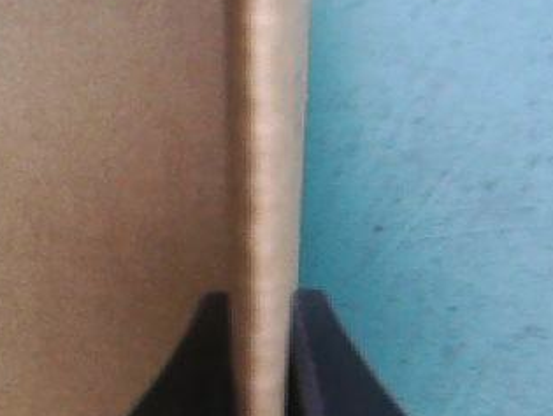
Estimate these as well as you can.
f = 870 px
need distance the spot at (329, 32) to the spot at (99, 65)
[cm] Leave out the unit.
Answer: 7.4
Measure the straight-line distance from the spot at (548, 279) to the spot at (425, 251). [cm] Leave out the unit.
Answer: 3.5
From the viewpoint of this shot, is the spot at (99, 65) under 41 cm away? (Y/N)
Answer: Y.
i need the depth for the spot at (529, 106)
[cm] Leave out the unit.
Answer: 24.9
